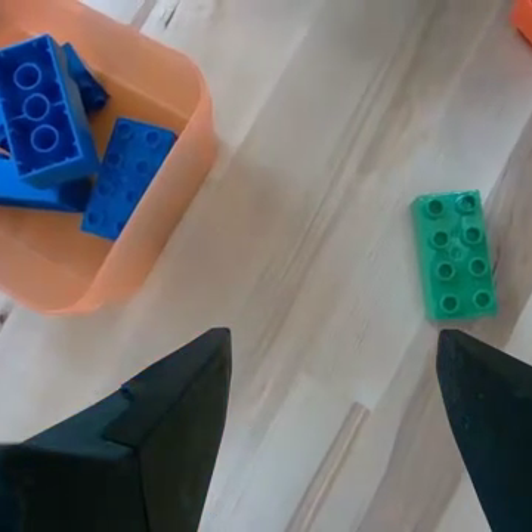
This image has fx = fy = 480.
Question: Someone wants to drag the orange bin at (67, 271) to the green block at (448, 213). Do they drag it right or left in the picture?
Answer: right

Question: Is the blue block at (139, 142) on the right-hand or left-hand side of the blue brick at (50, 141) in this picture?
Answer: right

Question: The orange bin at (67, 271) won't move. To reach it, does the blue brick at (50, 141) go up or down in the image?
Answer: down

